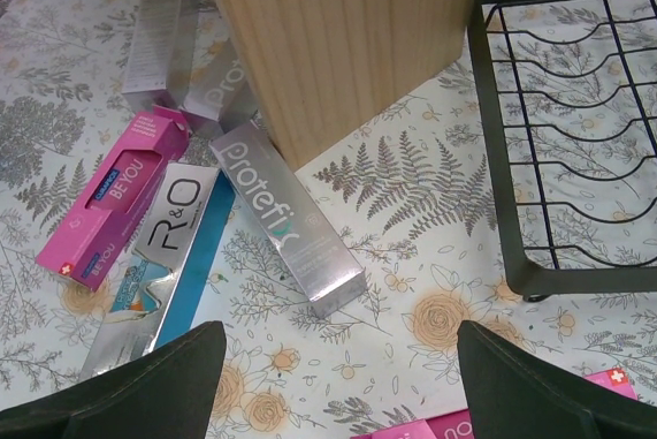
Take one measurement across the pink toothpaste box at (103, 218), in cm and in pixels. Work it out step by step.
Actual size ≈ 17.2 cm
Opposite edges: (64, 276), (177, 112)
Size in the image = √((177 - 64)² + (276 - 112)²) = 199 px
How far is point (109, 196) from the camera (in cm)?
37.4
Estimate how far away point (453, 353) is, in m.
0.320
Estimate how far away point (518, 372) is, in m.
0.098
